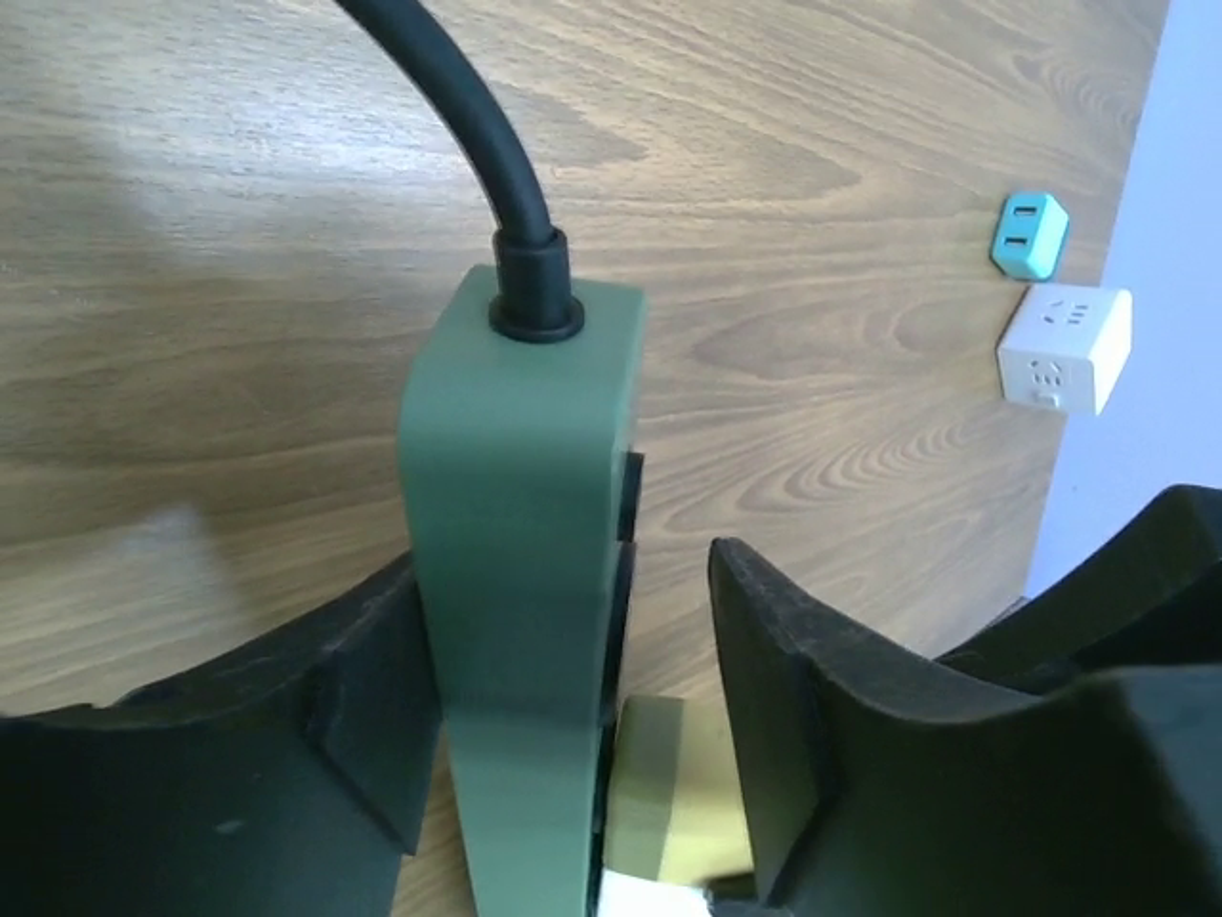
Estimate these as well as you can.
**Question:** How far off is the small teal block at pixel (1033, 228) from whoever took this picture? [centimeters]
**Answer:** ~42.4cm.

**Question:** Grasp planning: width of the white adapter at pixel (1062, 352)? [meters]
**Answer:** ~0.082m.

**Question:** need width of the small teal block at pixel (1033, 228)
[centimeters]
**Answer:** ~4.1cm.

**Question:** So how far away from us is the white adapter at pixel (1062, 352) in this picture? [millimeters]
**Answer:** ~459mm.

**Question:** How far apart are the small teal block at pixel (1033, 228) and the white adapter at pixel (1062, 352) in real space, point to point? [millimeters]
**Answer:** ~83mm.

